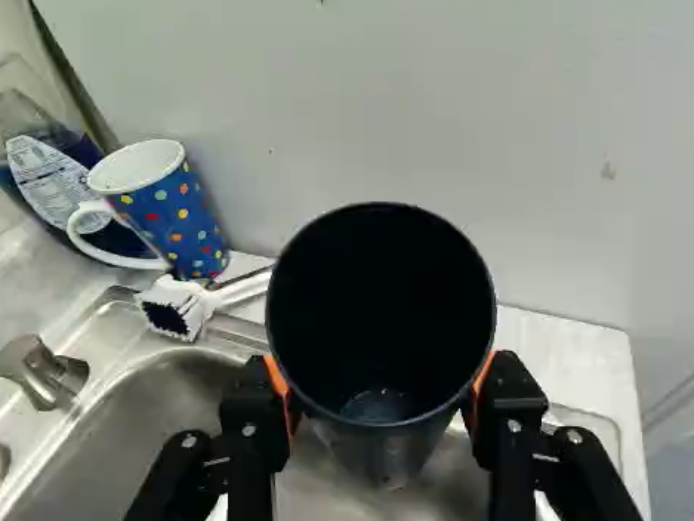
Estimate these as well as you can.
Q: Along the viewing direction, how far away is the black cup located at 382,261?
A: 173 millimeters.
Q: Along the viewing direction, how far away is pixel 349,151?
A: 306 millimeters.
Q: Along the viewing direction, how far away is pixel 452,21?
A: 210 millimeters.
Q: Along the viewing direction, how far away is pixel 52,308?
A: 422 millimeters.
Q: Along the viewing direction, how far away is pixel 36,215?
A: 386 millimeters.
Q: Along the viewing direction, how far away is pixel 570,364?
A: 303 millimeters.
